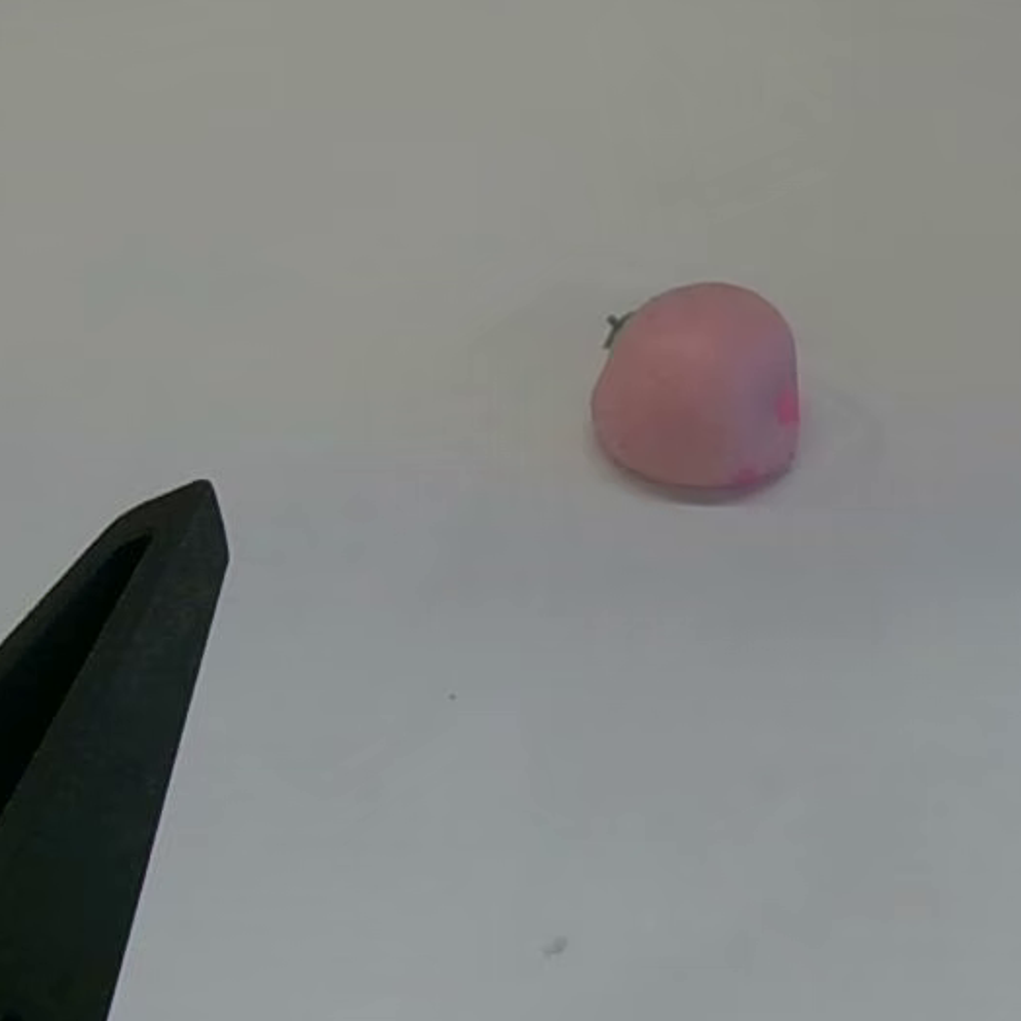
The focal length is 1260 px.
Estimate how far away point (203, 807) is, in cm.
29.8
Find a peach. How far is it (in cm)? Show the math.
Location: (698, 386)
Endpoints: (695, 283), (695, 497)
Apparent size = 497 - 283 = 214 px
Actual size: about 6.0 cm
Distance from the camera = focal length * actual size / apparent size = 1260 * 6.0 / 214 = 35.3 cm
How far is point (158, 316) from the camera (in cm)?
43.0
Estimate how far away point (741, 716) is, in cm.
31.0
